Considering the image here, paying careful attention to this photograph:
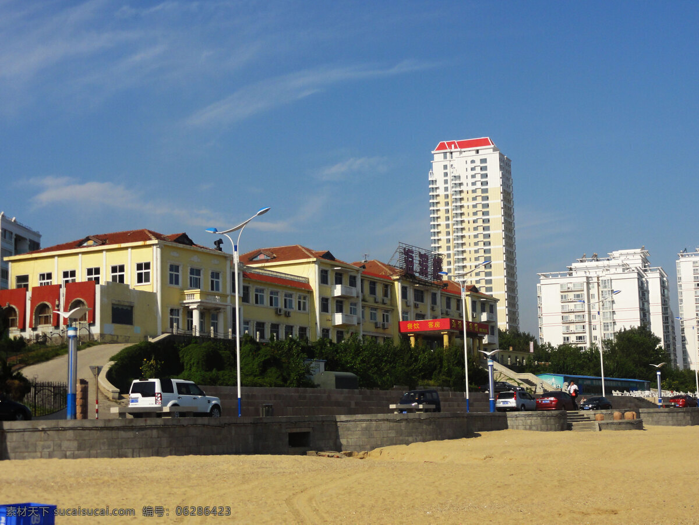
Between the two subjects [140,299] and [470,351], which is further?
[470,351]

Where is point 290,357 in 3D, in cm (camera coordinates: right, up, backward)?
(-349, -567, -4781)

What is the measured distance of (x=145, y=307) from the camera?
4856cm

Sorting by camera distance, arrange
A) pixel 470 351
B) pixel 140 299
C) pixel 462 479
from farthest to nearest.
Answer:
1. pixel 470 351
2. pixel 140 299
3. pixel 462 479

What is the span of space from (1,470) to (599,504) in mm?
13214

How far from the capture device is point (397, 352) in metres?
61.2

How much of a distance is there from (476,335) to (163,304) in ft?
125

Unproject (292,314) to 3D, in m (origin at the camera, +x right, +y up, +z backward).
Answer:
(-4.41, -4.05, -62.34)

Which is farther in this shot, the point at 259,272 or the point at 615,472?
the point at 259,272

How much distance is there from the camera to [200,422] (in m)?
23.4

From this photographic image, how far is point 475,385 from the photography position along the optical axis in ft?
207

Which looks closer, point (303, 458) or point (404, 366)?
point (303, 458)

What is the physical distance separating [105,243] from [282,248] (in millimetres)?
19708

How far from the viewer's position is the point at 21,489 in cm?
1593

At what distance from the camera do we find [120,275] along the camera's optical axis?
50969mm

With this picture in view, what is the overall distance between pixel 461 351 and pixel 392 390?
19.7 m

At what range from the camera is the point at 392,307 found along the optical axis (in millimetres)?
75688

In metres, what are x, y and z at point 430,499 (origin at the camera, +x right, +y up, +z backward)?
(1.68, -4.92, -16.64)

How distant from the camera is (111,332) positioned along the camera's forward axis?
151 feet

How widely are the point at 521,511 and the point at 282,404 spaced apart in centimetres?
2280

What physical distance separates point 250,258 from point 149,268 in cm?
2055

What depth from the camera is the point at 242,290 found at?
5669 cm

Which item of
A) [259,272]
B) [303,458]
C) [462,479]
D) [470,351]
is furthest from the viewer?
[470,351]
